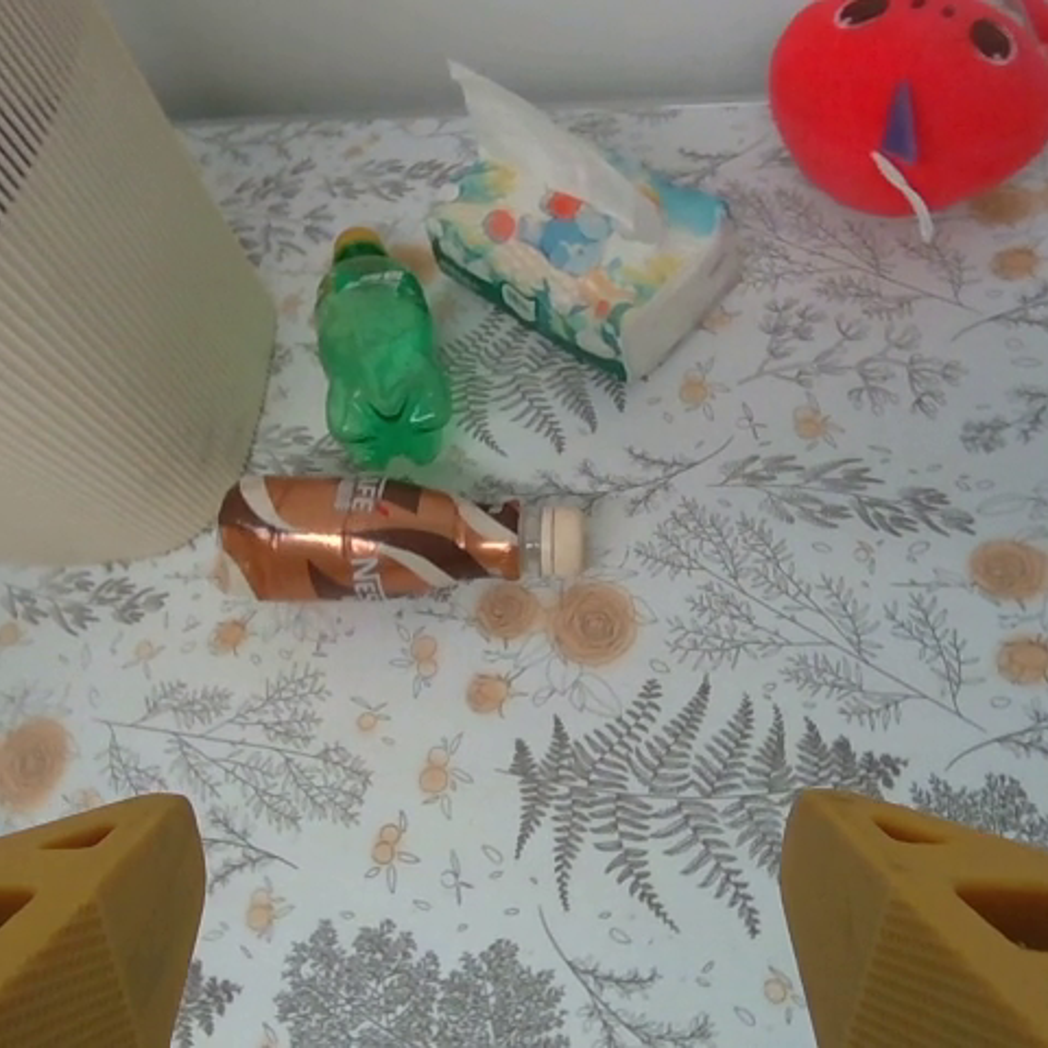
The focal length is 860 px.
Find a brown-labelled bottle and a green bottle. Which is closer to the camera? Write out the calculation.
Brown-labelled bottle: at (376, 540), depth ≈ 37.6 cm
Green bottle: at (380, 361), depth ≈ 42.0 cm
Compare the depths: 37.6 < 42.0
Closer: brown-labelled bottle
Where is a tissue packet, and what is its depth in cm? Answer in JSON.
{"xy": [586, 252], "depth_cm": 41.0}
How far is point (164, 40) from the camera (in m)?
0.62
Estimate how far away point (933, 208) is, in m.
0.40
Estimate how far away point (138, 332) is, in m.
0.38
